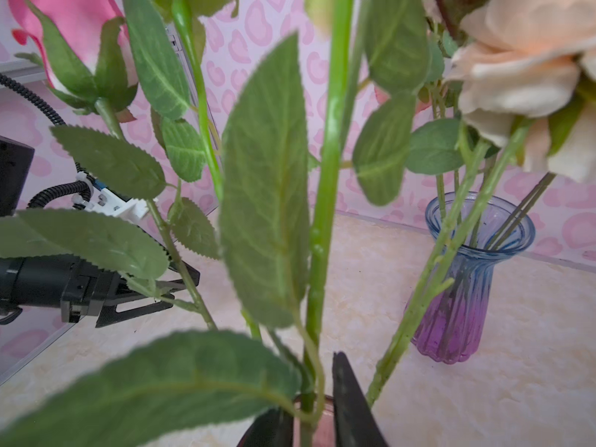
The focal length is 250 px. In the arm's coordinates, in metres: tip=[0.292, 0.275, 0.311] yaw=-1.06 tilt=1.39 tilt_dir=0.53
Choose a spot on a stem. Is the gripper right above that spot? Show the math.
Stem: pixel (407, 326)
Spot straight below the gripper: (308, 367)
Offset right in the picture ≈ 0.049 m
Offset up in the picture ≈ 0.030 m
Picture right, in the arm's axes = (cos(yaw), sin(yaw)) = (cos(-1.06), sin(-1.06)) = (0.489, -0.872)
Picture up, in the arm's axes = (-sin(yaw), cos(yaw)) = (0.872, 0.489)
Move = offset right · picture right + offset up · picture up = 0.049 · (0.489, -0.872) + 0.030 · (0.872, 0.489) = (0.050, -0.028) m
Goal = tip + move = (0.292, 0.275) + (0.050, -0.028) = (0.342, 0.247) m
Distance to move = √(0.050² + (-0.028)²) = 0.057 m
Lined up (within 0.02 m)? 0.057 ≥ 0.02, so no
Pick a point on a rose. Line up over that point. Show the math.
Rose: pixel (578, 59)
Spot straight below the gripper: (308, 367)
Offset right in the picture ≈ 0.093 m
Offset up in the picture ≈ 0.044 m
Picture right, in the arm's axes = (cos(yaw), sin(yaw)) = (cos(-1.06), sin(-1.06)) = (0.489, -0.872)
Picture up, in the arm's axes = (-sin(yaw), cos(yaw)) = (0.872, 0.489)
Move = offset right · picture right + offset up · picture up = 0.093 · (0.489, -0.872) + 0.044 · (0.872, 0.489) = (0.084, -0.060) m
Goal = tip + move = (0.292, 0.275) + (0.084, -0.060) = (0.376, 0.215) m
Distance to move = √(0.084² + (-0.060)²) = 0.103 m
Lined up to begin with (within 0.02 m)? 0.103 ≥ 0.02, so no
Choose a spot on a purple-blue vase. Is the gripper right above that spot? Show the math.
Purple-blue vase: pixel (446, 339)
Spot straight below the gripper: (308, 367)
Offset right in the picture ≈ 0.152 m
Offset up in the picture ≈ 0.129 m
Picture right, in the arm's axes = (cos(yaw), sin(yaw)) = (cos(-1.06), sin(-1.06)) = (0.489, -0.872)
Picture up, in the arm's axes = (-sin(yaw), cos(yaw)) = (0.872, 0.489)
Move = offset right · picture right + offset up · picture up = 0.152 · (0.489, -0.872) + 0.129 · (0.872, 0.489) = (0.187, -0.069) m
Goal = tip + move = (0.292, 0.275) + (0.187, -0.069) = (0.479, 0.206) m
Distance to move = √(0.187² + (-0.069)²) = 0.199 m
Lined up (within 0.02 m)? 0.199 ≥ 0.02, so no
